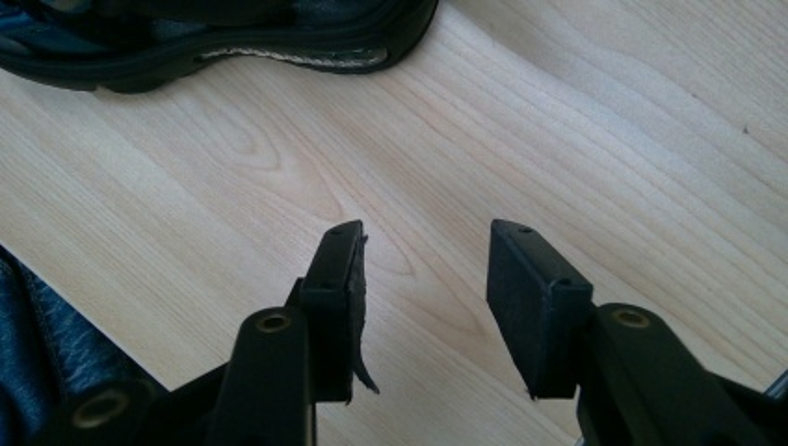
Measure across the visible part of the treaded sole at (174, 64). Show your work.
Actual size: about 15.9 cm
Endpoints: (40, 82), (423, 32)
Apparent size = sqrt((423 - 40)^2 + (82 - 32)^2) = 386 px
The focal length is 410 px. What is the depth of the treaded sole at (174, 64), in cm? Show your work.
Depth = focal length * actual size / apparent size = 410 * 15.9 / 386 = 16.9 cm
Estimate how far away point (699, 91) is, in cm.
16.1
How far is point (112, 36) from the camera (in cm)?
14.9
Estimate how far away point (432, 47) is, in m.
0.171
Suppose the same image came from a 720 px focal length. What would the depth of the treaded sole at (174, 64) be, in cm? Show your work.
Depth = focal length * actual size / apparent size = 720 * 15.9 / 386 = 29.7 cm
